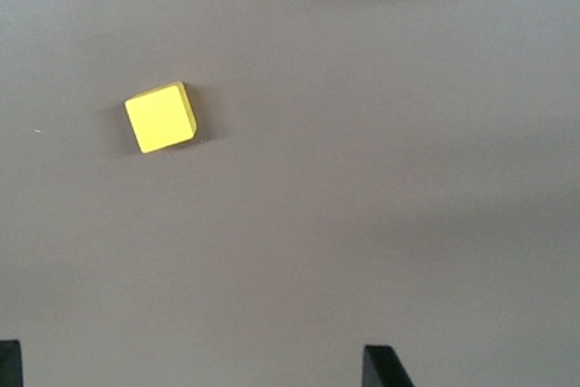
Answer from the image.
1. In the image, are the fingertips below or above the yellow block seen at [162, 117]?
below
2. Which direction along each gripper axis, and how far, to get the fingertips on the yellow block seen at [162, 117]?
50 mm left, 46 mm up and 354 mm forward
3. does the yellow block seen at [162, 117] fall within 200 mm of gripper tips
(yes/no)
no
